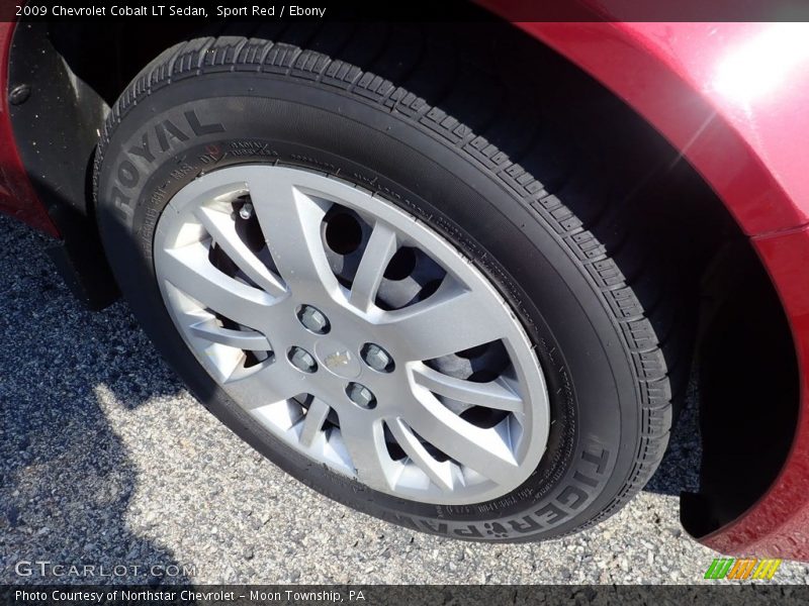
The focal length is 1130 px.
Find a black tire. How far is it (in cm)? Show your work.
Location: (443, 194)
Opposite edges: (148, 69), (661, 448)
Size in the image = √((661 − 148)² + (448 − 69)²) = 638 px
Real size ≈ 53.8 cm
Depth = focal length × real size ÷ size in the image = 1130 × 53.8 ÷ 638 = 95.3 cm
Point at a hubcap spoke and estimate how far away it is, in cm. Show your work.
Location: (294, 236)
Opposite edges: (267, 180), (322, 297)
Size in the image = √((322 − 267)² + (297 − 180)²) = 129 px
Real size ≈ 11.5 cm
Depth = focal length × real size ÷ size in the image = 1130 × 11.5 ÷ 129 = 100.7 cm
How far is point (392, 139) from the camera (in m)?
0.91
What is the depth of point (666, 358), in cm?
95.0
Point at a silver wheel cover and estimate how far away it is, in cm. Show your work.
Location: (357, 337)
Opposite edges: (169, 204), (533, 471)
Size in the image = √((533 − 169)² + (471 − 204)²) = 451 px
Real size ≈ 42.5 cm
Depth = focal length × real size ÷ size in the image = 1130 × 42.5 ÷ 451 = 106.5 cm
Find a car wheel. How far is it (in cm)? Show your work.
Location: (378, 295)
Opposite edges: (119, 101), (637, 489)
Size in the image = √((637 − 119)² + (489 − 101)²) = 647 px
Real size ≈ 58.2 cm
Depth = focal length × real size ÷ size in the image = 1130 × 58.2 ÷ 647 = 101.6 cm
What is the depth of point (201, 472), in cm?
126.4
